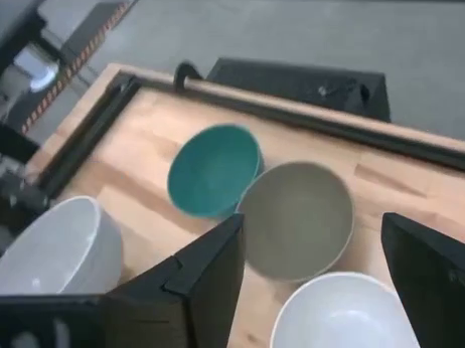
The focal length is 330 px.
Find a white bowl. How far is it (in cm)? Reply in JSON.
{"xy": [343, 312], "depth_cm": 35.7}
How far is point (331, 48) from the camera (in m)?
1.828
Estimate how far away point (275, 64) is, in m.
1.031
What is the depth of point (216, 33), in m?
2.289
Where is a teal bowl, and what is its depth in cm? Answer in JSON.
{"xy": [215, 167], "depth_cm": 52.7}
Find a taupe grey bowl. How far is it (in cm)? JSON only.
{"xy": [296, 205], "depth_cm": 43.5}
